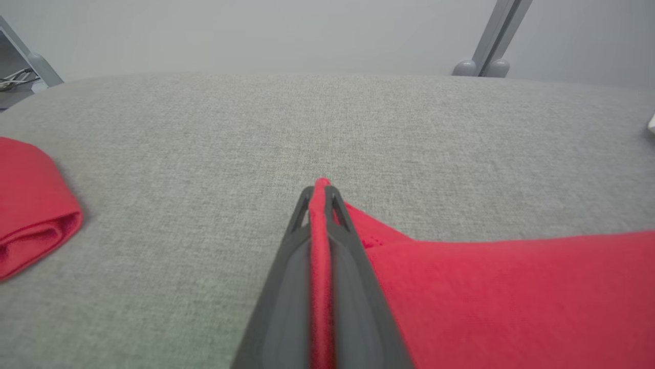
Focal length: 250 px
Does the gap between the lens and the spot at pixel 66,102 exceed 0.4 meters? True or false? false
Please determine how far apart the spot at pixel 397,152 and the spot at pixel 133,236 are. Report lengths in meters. 0.148 meters
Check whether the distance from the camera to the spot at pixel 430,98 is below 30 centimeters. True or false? true
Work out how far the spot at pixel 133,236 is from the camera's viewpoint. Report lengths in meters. 0.119 meters
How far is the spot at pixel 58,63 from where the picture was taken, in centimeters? 56.5 centimeters
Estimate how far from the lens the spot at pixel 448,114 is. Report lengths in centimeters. 18.0 centimeters
